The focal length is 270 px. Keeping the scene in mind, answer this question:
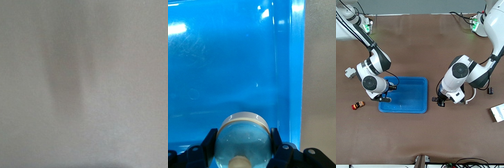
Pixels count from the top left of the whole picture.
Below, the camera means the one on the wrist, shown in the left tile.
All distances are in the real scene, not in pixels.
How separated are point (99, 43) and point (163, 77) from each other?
7.5 cm

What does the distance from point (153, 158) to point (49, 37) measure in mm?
172

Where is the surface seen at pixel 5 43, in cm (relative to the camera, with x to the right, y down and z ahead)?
(-7.2, -3.7, 26.6)

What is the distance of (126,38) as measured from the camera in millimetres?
266

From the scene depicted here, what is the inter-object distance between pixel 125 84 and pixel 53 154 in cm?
10.8

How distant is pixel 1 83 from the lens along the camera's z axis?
274 mm

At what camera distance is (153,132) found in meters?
0.28

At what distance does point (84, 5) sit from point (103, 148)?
0.15 metres

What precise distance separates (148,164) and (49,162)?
111 mm

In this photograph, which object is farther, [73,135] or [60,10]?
[73,135]

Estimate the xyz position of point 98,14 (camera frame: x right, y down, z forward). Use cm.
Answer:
(1.5, -6.6, 26.1)

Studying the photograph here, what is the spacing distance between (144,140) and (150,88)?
0.06m

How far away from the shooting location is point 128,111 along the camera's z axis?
11.04 inches

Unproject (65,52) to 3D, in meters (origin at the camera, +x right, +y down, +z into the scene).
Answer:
(-0.017, -0.030, 0.268)

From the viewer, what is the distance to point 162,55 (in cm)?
26.9

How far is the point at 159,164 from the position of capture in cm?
29.3

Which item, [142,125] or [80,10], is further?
[142,125]

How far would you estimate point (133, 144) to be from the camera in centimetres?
28.8

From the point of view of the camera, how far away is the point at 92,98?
0.910ft

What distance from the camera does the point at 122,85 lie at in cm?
27.5

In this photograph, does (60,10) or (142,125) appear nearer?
(60,10)
